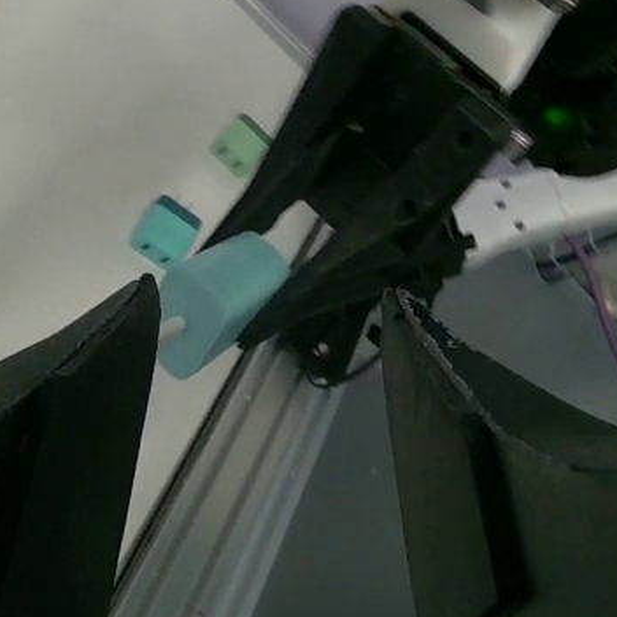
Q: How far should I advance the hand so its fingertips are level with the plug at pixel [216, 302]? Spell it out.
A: Forty millimetres.
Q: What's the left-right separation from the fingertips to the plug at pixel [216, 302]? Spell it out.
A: Twenty-one millimetres to the left.
